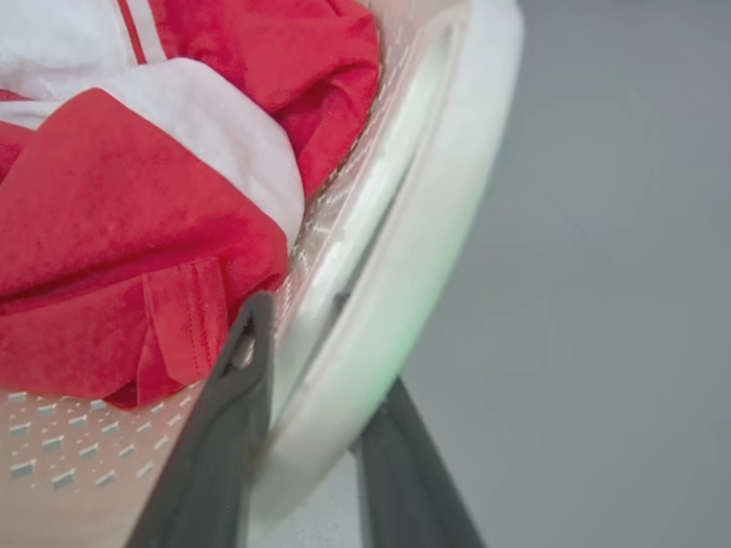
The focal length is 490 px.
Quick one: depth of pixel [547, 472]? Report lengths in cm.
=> ~30.2 cm
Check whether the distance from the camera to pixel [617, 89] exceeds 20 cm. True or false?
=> true
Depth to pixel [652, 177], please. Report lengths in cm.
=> ~29.8 cm
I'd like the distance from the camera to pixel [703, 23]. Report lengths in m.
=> ~0.296 m
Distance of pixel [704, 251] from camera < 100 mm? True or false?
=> false
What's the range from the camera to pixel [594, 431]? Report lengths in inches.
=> ~11.9 in
